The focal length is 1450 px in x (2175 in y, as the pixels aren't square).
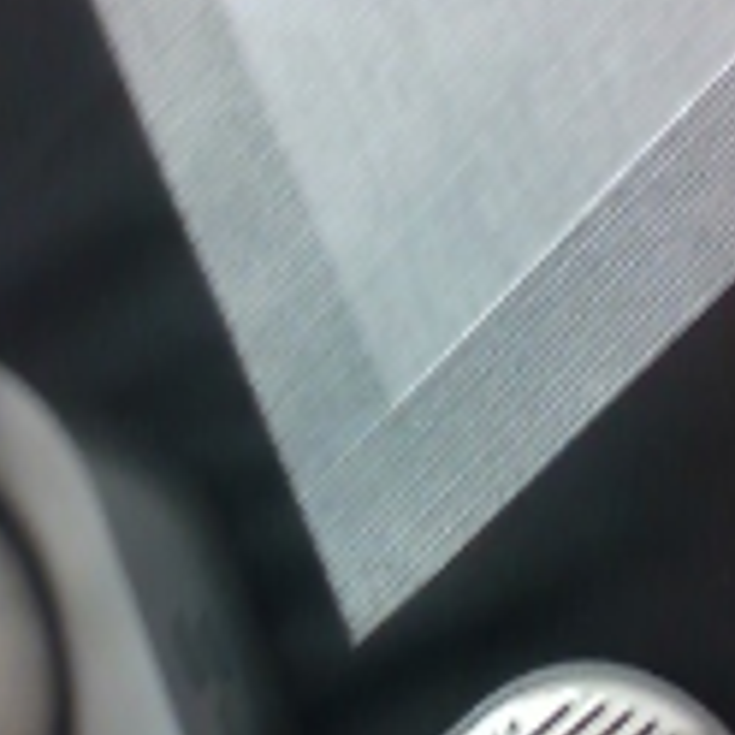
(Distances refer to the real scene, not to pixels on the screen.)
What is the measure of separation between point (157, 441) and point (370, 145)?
0.346 feet

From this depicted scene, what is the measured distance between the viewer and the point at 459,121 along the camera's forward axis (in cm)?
52.4

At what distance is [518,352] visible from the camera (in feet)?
1.679

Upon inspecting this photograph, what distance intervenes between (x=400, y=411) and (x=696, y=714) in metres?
0.125

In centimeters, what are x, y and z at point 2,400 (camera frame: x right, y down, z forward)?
(-10.2, 0.6, 40.8)

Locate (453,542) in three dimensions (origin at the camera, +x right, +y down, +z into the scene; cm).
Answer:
(3.0, 4.1, 51.0)

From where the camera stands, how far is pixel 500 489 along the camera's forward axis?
1.668 ft

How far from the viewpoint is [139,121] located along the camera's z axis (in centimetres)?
55.1

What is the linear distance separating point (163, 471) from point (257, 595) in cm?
5.5

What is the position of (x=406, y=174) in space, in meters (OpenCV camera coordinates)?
(0.014, -0.046, 0.527)

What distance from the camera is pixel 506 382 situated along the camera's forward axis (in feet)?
1.679

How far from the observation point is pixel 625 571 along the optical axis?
19.53 inches

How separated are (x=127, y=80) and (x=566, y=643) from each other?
0.708ft

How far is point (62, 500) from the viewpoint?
402mm

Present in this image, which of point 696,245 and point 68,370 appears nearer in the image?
point 696,245

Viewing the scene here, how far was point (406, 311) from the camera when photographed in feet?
1.714

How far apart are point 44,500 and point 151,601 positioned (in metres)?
0.035

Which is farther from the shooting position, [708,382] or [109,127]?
[109,127]

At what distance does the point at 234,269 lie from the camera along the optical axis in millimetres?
538

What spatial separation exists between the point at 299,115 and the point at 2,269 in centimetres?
12.1
